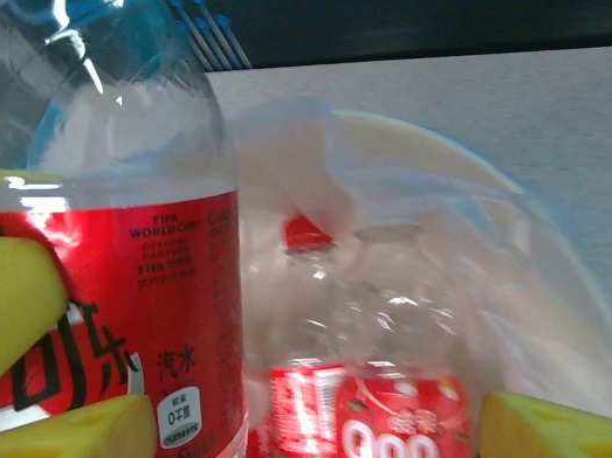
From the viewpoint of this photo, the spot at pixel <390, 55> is 24.0 inches away.
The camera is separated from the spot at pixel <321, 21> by 23.4 inches.
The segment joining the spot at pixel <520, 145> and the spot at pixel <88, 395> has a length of 19.7 inches.
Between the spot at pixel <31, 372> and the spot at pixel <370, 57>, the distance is 24.2 inches.
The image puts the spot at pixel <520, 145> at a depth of 19.2 inches.
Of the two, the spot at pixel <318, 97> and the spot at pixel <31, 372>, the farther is the spot at pixel <318, 97>.
